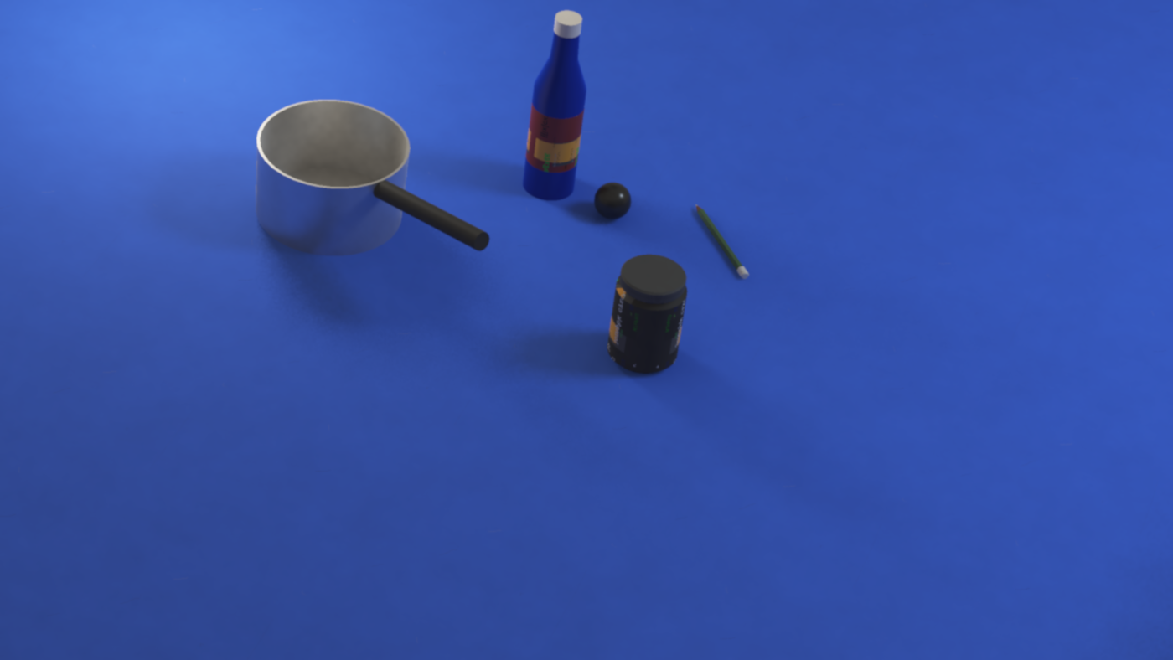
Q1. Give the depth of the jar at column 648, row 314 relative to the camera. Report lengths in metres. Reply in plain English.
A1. 3.37 m or so.

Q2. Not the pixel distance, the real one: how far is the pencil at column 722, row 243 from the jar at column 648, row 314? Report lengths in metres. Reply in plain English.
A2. Around 0.27 m, point to point.

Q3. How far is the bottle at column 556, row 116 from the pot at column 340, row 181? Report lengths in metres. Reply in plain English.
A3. That's roughly 0.26 m.

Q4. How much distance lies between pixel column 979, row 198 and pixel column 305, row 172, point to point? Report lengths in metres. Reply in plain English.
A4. About 0.79 m.

